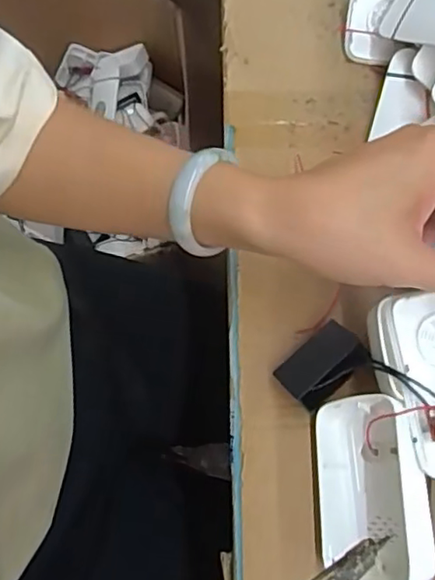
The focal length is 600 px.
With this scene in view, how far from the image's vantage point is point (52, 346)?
1.206ft

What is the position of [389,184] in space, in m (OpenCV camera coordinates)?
(0.077, -0.047, 0.271)

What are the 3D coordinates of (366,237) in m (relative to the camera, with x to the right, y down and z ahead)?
(0.067, -0.023, 0.269)

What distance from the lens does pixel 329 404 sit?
33.8 centimetres

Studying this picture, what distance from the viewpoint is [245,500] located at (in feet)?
1.108

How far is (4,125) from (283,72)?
20.0 centimetres

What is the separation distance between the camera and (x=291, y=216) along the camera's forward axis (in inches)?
10.94

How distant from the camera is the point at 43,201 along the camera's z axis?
0.360 m

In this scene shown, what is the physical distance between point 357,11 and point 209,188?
0.684ft

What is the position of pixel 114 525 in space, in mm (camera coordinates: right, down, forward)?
(-80, 186, 460)

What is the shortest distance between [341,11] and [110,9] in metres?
0.602

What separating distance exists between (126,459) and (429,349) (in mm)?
282

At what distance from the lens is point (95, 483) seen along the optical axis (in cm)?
47.9

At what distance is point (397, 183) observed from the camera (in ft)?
0.891

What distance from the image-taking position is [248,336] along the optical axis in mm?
371

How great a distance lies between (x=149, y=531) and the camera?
0.462 m
